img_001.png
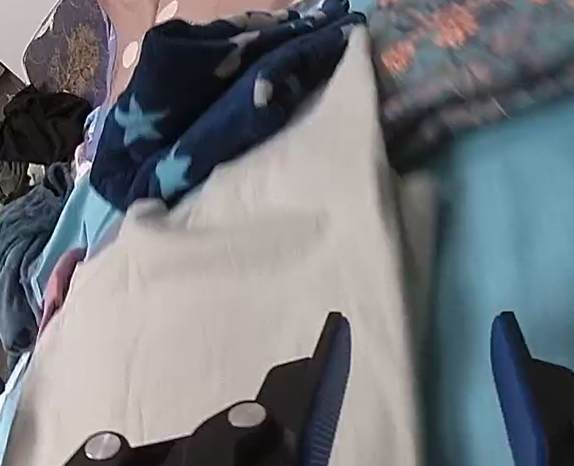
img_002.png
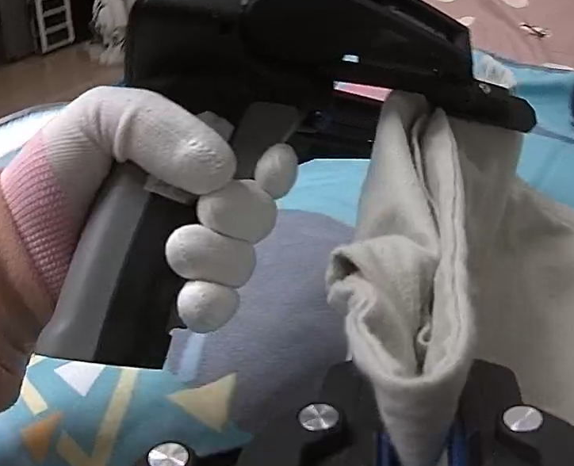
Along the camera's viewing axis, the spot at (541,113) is 68.7 centimetres out.
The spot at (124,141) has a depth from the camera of 14.1 centimetres.
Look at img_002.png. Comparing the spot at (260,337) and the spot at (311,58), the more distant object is the spot at (260,337).
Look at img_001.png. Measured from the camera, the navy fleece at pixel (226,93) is 36.6 centimetres away.
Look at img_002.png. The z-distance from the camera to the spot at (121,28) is 304.2 centimetres.
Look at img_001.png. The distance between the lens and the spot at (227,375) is 22.4 centimetres.
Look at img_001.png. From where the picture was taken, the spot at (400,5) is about 27.1 centimetres away.
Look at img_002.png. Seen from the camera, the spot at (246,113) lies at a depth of 16.7 centimetres.
